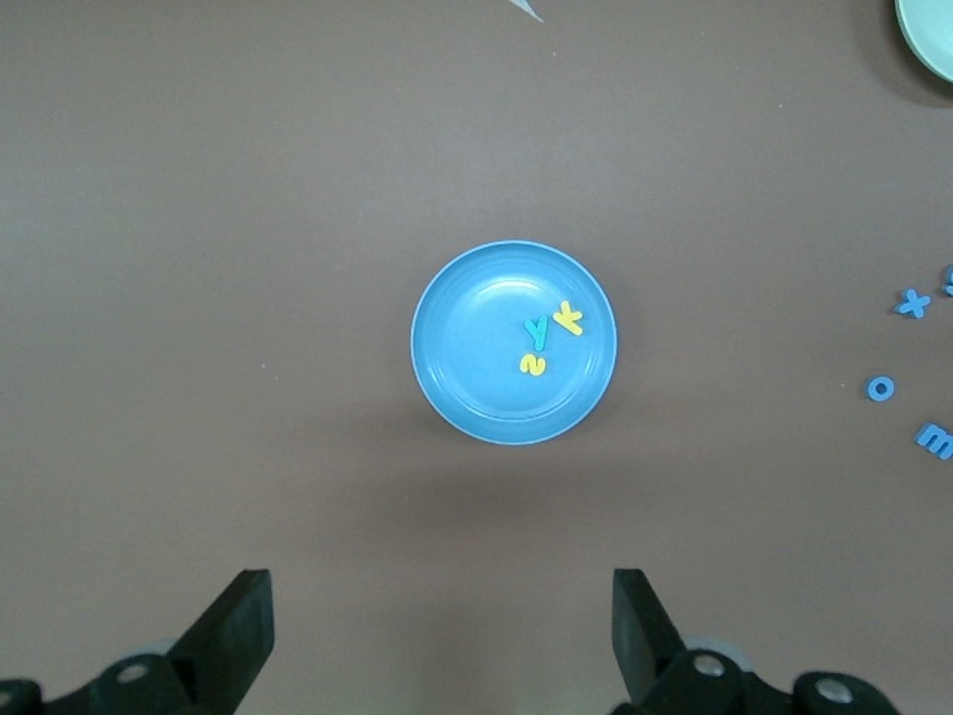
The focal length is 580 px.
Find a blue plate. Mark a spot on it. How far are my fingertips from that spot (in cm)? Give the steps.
Where the fingertips would meet: at (444, 582), depth ≈ 16.4 cm
Blue plate: at (511, 365), depth ≈ 57.4 cm
Ahead = object depth − fingertip depth = 57.4 − 16.4 = 41.0 cm
Right of the fingertips ≈ 4.0 cm
Down from the fingertips ≈ -6.1 cm
Distance = √(ahead² + right² + down²) = √(41.0² + 4.0² + (-6.1)²) = 41.6 cm
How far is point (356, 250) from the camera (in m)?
0.572
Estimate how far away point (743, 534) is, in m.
0.599
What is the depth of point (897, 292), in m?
0.556
